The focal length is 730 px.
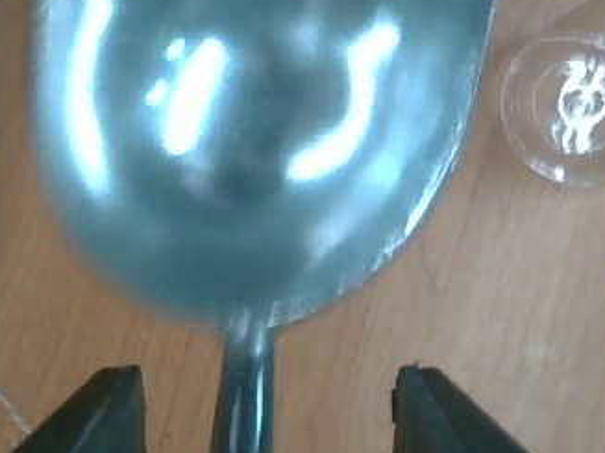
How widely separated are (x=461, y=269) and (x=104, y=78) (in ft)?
0.662

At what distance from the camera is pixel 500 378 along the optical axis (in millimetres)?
273

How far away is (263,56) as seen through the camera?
0.108m

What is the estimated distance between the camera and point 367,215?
102mm

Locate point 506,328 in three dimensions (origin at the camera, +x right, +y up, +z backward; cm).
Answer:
(7.4, -3.7, -27.4)

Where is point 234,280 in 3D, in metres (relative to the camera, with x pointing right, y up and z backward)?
(-0.009, -0.007, -0.095)

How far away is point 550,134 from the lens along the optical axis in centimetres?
26.5

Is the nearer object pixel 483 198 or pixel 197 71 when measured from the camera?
pixel 197 71

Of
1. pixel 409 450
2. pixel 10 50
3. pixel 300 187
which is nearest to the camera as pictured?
pixel 409 450

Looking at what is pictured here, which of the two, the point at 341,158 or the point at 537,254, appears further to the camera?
the point at 537,254

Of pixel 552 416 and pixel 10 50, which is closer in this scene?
pixel 10 50

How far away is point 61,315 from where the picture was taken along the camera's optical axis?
9.98 inches

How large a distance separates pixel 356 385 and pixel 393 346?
0.063 ft

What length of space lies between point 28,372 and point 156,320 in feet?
0.154

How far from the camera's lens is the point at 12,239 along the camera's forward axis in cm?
25.2

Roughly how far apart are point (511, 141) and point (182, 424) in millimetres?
158

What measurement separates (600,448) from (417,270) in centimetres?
9.3

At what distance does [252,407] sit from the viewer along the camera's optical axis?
0.097m

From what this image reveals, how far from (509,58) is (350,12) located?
0.605 ft

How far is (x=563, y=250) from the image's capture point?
0.910 feet

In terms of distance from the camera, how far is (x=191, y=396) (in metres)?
0.259

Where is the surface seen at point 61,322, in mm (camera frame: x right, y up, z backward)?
(-84, -33, -254)

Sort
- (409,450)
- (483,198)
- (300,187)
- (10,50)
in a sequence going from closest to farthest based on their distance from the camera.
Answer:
(409,450) → (300,187) → (10,50) → (483,198)
